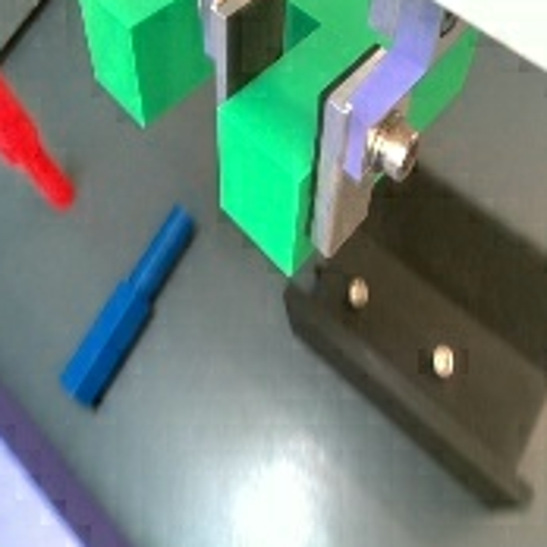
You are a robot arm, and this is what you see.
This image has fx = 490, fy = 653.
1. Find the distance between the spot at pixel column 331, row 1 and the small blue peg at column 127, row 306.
Roughly 165mm in a straight line.
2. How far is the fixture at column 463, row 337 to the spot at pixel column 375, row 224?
I get 64mm.
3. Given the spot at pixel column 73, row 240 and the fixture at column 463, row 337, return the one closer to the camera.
The fixture at column 463, row 337, I think.
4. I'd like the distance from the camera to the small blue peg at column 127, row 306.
Estimated at 271mm.
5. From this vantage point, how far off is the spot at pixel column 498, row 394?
It's about 247mm away.
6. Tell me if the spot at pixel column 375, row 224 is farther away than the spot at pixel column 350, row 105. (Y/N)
Y.
